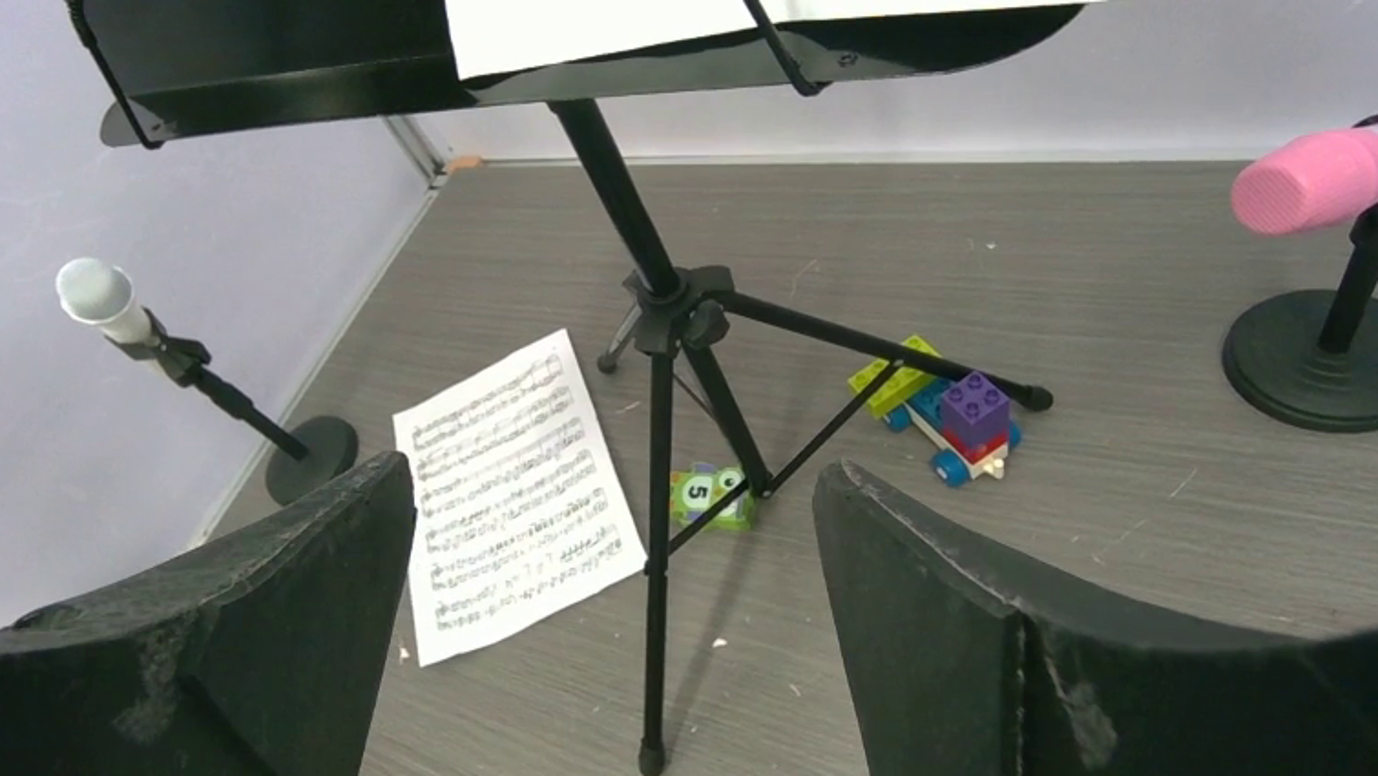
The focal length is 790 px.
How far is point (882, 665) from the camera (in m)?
0.111
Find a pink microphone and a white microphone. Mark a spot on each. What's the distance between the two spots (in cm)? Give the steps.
Pink microphone: pixel (1338, 168), depth ≈ 35.3 cm
White microphone: pixel (97, 294), depth ≈ 59.0 cm
Gap in the image plane ≈ 72.2 cm
Depth gap = 59.0 - 35.3 = 23.7 cm
Distance = √(gap in the image plane² + depth gap²) = √(72.2² + 23.7²) = 76.0 cm
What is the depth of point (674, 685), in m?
0.579
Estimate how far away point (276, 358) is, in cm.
98.9
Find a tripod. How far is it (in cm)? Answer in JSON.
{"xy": [687, 300], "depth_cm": 43.8}
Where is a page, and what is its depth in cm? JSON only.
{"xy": [526, 543], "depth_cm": 69.5}
